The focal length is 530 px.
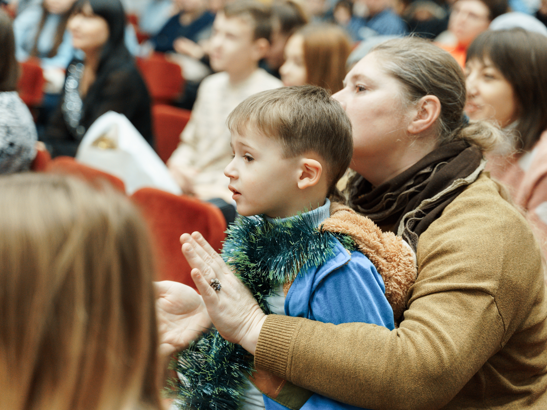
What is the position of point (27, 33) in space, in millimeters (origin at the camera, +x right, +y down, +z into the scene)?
(-2263, -1576, 4894)

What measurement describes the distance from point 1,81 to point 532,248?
215 cm

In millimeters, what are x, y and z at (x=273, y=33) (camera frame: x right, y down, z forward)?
(-1, -1025, 3151)

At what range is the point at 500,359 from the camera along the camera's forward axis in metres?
1.06

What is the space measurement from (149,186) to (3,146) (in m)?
0.59

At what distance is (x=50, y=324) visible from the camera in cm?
56

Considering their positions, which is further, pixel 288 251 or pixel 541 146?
pixel 541 146

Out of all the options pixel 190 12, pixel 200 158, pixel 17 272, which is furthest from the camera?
pixel 190 12

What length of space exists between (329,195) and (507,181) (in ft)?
3.54

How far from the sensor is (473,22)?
10.7ft

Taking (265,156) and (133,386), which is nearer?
(133,386)

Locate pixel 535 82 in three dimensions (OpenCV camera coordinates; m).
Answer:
(0.90, -0.42, 1.80)

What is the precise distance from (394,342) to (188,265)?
2.91 ft

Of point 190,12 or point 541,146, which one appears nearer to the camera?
point 541,146

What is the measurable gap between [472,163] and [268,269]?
550mm

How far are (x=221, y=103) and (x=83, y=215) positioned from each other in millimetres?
2511

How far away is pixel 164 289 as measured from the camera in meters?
1.10

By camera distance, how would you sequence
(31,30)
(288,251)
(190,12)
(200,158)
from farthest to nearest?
1. (190,12)
2. (31,30)
3. (200,158)
4. (288,251)

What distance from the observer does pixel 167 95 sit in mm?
4489

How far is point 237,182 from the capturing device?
103 centimetres

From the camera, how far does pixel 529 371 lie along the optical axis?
1.07 meters

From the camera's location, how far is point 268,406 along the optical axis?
1007mm

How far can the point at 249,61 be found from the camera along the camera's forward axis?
299cm
